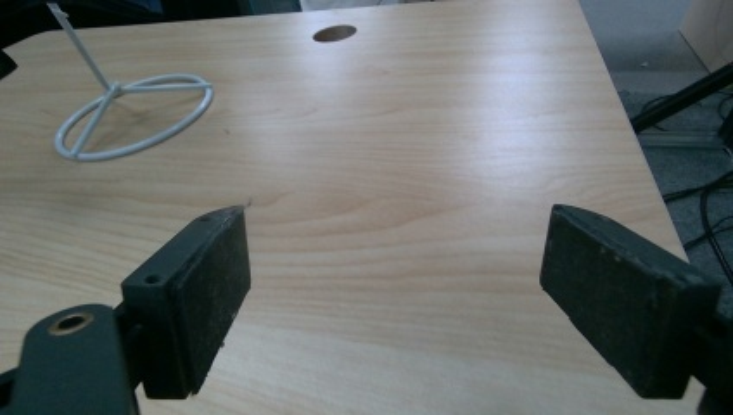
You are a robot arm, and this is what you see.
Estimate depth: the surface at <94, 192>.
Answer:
About 26.0 centimeters from the camera.
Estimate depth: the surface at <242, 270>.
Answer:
About 9.7 centimeters from the camera.
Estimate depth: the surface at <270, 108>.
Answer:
About 31.2 centimeters from the camera.
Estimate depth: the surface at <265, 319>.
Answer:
About 17.0 centimeters from the camera.
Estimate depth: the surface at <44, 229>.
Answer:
About 24.0 centimeters from the camera.
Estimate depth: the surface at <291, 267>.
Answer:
About 18.9 centimeters from the camera.
